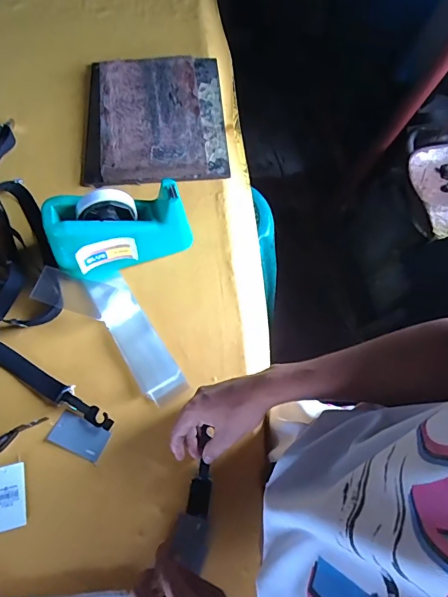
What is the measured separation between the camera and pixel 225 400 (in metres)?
0.460

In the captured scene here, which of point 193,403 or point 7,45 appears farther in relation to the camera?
point 7,45

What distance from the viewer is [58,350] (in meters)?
0.574

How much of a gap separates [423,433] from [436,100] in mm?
1542

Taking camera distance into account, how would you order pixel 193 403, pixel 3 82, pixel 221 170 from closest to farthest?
pixel 193 403 < pixel 221 170 < pixel 3 82

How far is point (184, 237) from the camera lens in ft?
2.062

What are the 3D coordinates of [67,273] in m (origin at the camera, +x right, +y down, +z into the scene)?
(-0.230, -0.037, 0.604)

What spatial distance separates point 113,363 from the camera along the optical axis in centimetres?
56.7

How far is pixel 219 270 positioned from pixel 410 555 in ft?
1.562

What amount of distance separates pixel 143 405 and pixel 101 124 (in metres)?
0.495

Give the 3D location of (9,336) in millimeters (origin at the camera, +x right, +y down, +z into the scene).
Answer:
(-302, 53, 578)

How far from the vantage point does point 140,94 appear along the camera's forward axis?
0.749 metres

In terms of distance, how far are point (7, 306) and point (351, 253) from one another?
115.3 cm

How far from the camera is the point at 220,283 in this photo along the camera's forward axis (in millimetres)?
634

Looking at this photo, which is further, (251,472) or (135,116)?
(135,116)

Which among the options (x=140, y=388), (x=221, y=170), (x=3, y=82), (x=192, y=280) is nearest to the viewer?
(x=140, y=388)

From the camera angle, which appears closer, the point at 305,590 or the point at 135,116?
the point at 305,590

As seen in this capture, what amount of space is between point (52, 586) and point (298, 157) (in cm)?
156.4

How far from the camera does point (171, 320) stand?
60.7 centimetres

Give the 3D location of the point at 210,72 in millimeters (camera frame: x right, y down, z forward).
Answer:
(-27, -441, 802)

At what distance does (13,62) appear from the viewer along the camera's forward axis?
2.713 ft

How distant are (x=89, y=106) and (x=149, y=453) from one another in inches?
24.19

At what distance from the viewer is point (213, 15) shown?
93.0 cm
